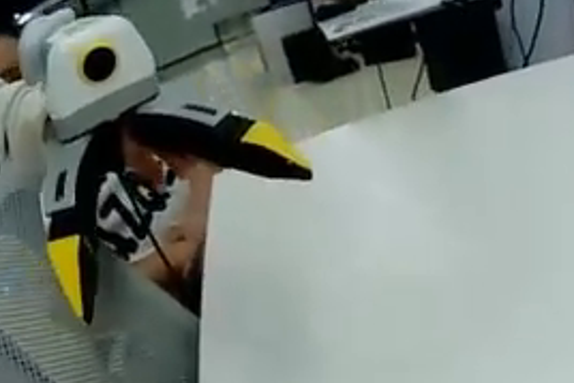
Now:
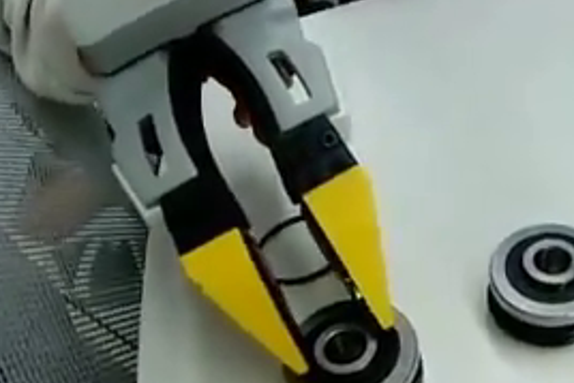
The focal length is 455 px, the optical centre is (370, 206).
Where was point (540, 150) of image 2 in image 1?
[552, 349]
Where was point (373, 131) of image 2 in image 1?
[400, 313]
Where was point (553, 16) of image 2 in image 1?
out of view
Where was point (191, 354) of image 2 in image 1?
out of view
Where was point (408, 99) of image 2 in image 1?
[432, 271]
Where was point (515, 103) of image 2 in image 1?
[533, 283]
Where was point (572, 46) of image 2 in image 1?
out of view
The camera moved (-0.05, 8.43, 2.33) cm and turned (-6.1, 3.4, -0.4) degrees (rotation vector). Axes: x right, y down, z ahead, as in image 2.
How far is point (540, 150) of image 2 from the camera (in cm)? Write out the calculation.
Same point in image 1: (552, 349)
Lens distortion: too large to triangulate
Estimated depth: about 22.1 cm
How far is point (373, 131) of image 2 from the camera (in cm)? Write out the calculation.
Same point in image 1: (400, 313)
Lens distortion: small
With the camera's turn undone = (400, 313) rotated by (6.1, -3.4, 0.4) degrees = (372, 263)
Disparity in y = 263 - 131 = 132 px
Pixels from centre = 263 - 206 = 57 px
Depth = (focal length * move down - pixels from centre * move ahead) / disparity = (455 * 8.43 - 57 * 2.33) / 132 = (3835.65 - 132.81) / 132 = 3702.84 / 132 = 28.1 cm
